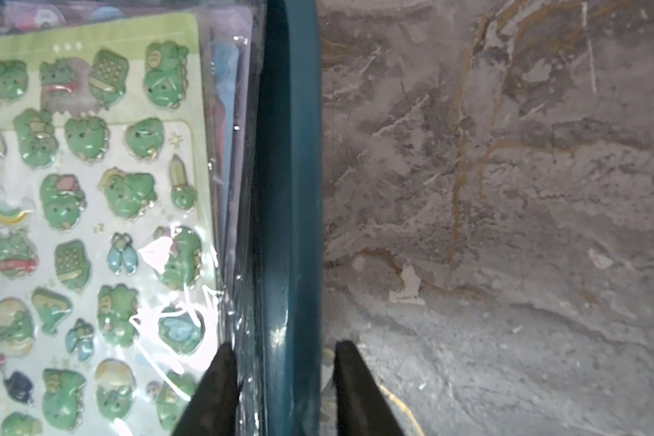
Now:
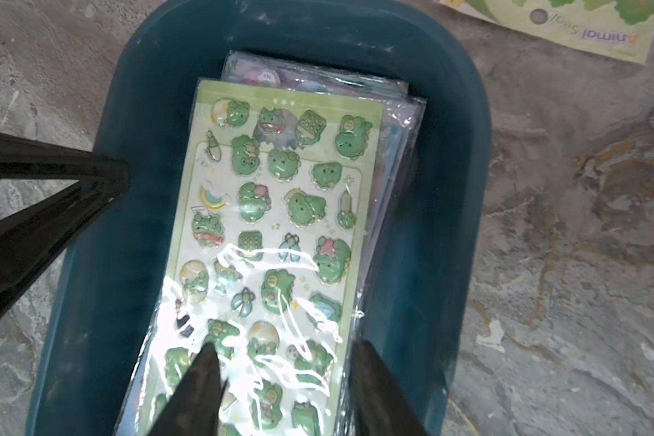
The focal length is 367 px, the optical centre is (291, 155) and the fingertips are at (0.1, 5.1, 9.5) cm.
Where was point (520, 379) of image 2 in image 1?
[449, 334]
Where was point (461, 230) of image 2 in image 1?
[293, 175]
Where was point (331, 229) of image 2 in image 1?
[168, 214]
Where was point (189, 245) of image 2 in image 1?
out of view
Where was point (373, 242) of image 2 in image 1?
[233, 215]
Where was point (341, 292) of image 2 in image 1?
[197, 297]
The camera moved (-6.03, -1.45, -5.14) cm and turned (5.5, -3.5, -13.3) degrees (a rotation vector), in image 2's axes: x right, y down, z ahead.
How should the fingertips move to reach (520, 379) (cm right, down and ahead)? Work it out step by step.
Same point in image 1: (449, 334)
Lens distortion: small
With the camera's turn undone = (449, 334) rotated by (-5.5, 3.5, 13.3) degrees = (432, 423)
Parallax in x = 432 - 520 = -88 px
Pixels from centre = 432 - 291 = 141 px
Depth = (focal length * move right - pixels from centre * move ahead) / parallax = (367 * (-6.03) - 141 * (-5.14)) / (-88) = (-2213.01 - (-724.74)) / (-88) = -1488.27 / (-88) = 16.9 cm
Right of the camera ≈ 10.6 cm
Down from the camera ≈ 9.7 cm
Offset = (right, down, depth) - fingertips = (10.6, 9.7, 16.9) - (0.1, 5.1, 9.5) = (10.5, 4.6, 7.4) cm
Would the fingertips close on that exact spot? no
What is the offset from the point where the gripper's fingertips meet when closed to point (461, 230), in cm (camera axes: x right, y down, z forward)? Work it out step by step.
Same point in image 1: (293, 175)
Lens distortion: small
With the camera's turn undone = (293, 175) rotated by (-5.5, 3.5, 13.3) degrees = (307, 213)
Parallax in x = 307 - 461 = -154 px
Pixels from centre = 307 - 291 = 16 px
Depth = (focal length * move right - pixels from centre * move ahead) / parallax = (367 * (-6.03) - 16 * (-5.14)) / (-154) = (-2213.01 - (-82.24)) / (-154) = -2130.77 / (-154) = 13.8 cm
Right of the camera ≈ 6.4 cm
Down from the camera ≈ 2.6 cm
Offset = (right, down, depth) - fingertips = (6.4, 2.6, 13.8) - (0.1, 5.1, 9.5) = (6.3, -2.5, 4.3) cm
Would the fingertips close on that exact spot? no
